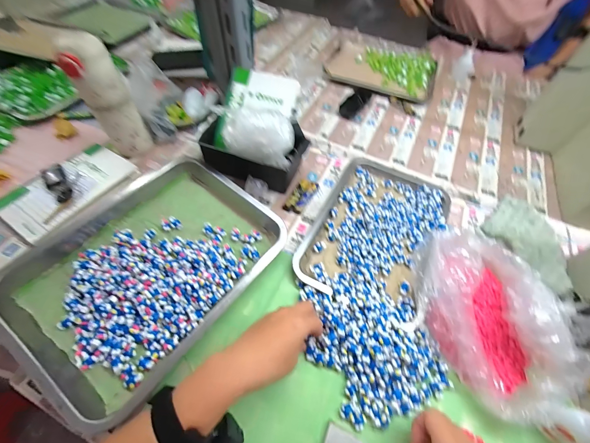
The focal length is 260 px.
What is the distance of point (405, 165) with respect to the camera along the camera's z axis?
0.60m

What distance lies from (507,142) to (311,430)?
0.75m

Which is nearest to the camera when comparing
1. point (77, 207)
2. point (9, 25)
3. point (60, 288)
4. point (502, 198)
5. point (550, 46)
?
point (60, 288)

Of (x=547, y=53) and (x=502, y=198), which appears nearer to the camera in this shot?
(x=502, y=198)

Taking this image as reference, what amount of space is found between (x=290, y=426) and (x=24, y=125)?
82.0 cm

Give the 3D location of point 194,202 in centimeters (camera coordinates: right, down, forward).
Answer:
(-18.9, -3.6, 49.5)

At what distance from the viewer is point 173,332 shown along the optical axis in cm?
36.8

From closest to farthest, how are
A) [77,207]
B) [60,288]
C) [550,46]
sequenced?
[60,288], [77,207], [550,46]

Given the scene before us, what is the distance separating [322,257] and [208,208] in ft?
0.75

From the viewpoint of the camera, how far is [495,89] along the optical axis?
79.9 centimetres

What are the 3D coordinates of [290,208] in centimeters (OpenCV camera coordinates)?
(-0.8, -2.5, 50.6)

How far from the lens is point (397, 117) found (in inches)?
27.13

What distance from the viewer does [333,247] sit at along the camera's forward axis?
1.530 ft

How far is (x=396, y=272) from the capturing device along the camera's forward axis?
44.3 cm

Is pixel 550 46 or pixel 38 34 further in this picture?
pixel 550 46

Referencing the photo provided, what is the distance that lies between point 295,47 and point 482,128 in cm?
59.8

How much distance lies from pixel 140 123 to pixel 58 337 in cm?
38.6

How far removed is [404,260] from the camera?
1.481ft

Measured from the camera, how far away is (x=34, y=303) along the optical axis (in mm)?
376

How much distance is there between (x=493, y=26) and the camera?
32.87 inches

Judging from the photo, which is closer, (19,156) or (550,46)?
(19,156)

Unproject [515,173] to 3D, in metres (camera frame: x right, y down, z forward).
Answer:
(0.496, -0.109, 0.597)

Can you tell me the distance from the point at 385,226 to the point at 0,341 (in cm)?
58.8
